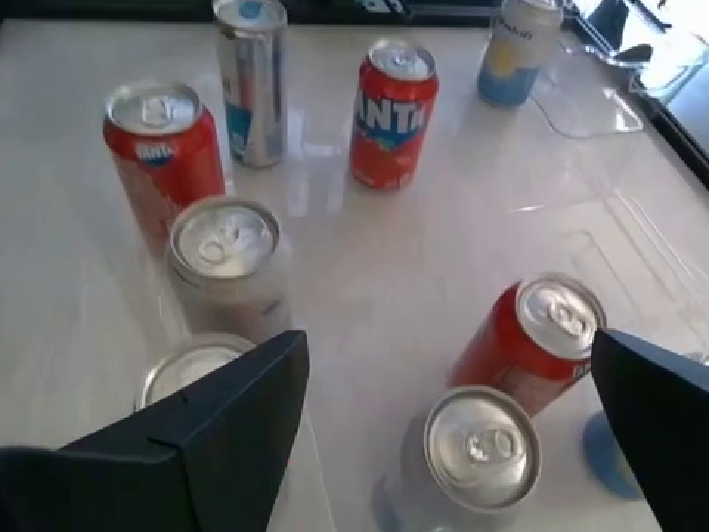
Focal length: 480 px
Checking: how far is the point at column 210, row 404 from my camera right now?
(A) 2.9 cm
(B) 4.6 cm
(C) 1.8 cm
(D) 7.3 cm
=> (D)
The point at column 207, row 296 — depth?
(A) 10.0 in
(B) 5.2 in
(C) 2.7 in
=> (A)
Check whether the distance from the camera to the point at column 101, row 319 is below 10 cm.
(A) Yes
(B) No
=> (B)
